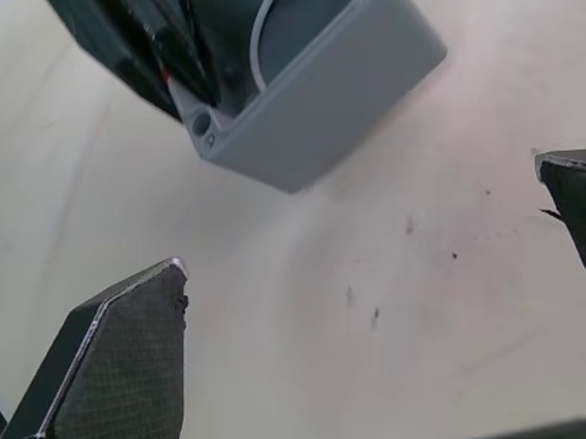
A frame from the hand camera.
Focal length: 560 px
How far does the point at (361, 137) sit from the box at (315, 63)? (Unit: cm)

approximately 4.7 centimeters

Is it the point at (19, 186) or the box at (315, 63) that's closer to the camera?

the box at (315, 63)

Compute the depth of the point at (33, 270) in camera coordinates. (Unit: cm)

approximately 22.9 centimeters

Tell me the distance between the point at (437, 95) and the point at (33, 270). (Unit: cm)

approximately 17.1 centimeters

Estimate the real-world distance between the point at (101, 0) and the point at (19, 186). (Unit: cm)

approximately 12.0 centimeters

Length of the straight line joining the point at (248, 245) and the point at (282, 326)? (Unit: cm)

approximately 3.1 centimeters

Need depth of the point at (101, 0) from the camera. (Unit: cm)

approximately 16.7 centimeters

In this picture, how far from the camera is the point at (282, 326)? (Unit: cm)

approximately 17.0 centimeters

